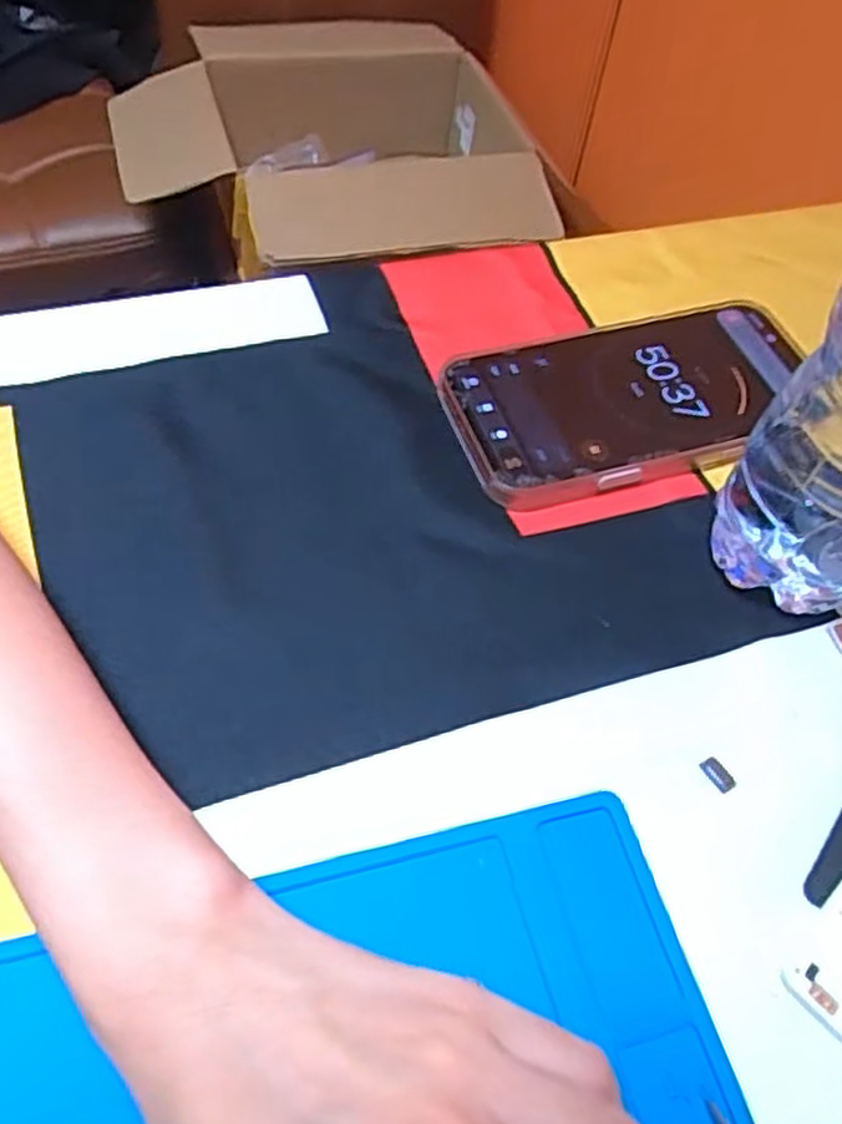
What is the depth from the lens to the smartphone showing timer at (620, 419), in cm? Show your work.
Edge pixels: (456, 434), (803, 359)
Physical size across the line of sight ≈ 15.3 cm
Size in the image = √((803 − 456)² + (434 − 359)²) = 355 px
Focal length ≈ 880 px
Depth = focal length × physical size ÷ size in the image = 880 × 15.3 ÷ 355 = 37.9 cm
